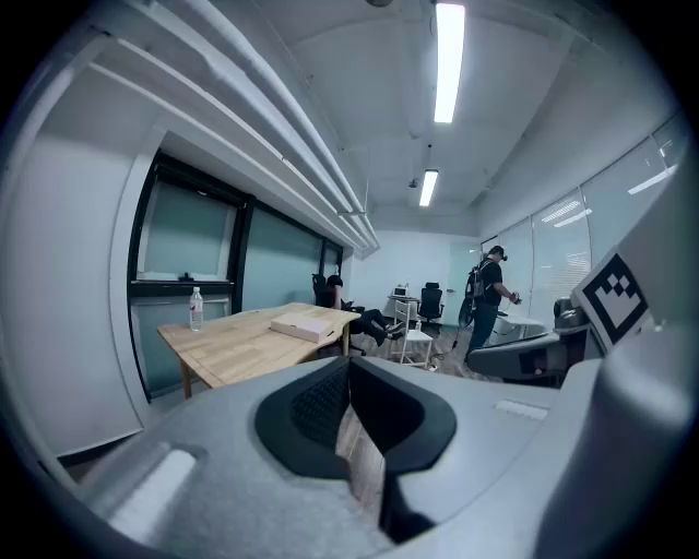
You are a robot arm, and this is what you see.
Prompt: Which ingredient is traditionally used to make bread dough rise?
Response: Yeast

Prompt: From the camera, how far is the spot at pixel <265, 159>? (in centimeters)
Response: The depth is 115 cm.

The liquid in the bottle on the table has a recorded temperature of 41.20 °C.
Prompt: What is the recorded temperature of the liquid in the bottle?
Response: The recorded temperature of the liquid is 41.20 °C.

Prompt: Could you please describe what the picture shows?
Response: The picture shows a wooden table holding a bottle and a flat, pale box, with one person seated behind it and another standing at the right wearing a headset, while grey and black robotic parts fill the foreground.

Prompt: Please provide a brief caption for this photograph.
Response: Two people occupy a brightly lit room, seen through a fisheye lens from a robotic device.

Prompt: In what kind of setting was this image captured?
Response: It was captured indoors, in an office or laboratory room with white walls, exposed pipes and ceiling strip lights.

